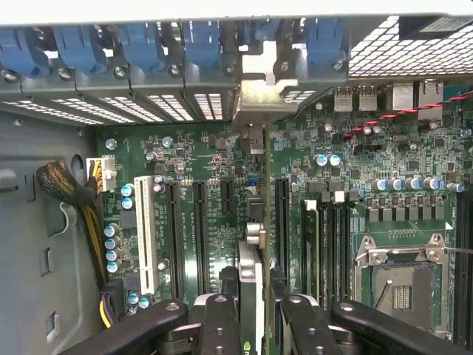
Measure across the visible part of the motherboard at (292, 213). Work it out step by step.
Actual size ≈ 27.6 cm
Edge pixels: (102, 208), (455, 219)
Size in the image = √((455 - 102)² + (219 - 208)²) = 353 px
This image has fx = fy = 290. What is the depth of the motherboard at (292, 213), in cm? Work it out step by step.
Distance from the camera = focal length × actual size / size in the image = 290 × 27.6 / 353 = 22.7 cm
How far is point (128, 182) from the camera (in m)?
0.219
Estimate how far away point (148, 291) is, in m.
0.212
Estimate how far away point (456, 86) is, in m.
0.209
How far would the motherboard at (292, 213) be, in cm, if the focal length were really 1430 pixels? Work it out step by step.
Distance from the camera = focal length × actual size / size in the image = 1430 × 27.6 / 353 = 111.8 cm
